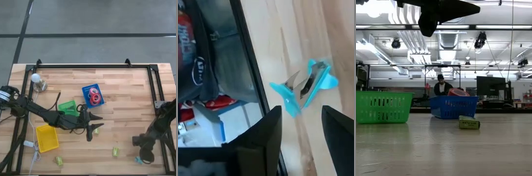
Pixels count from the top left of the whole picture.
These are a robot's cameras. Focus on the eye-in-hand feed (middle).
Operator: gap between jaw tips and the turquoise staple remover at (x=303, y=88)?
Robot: 32 millimetres.
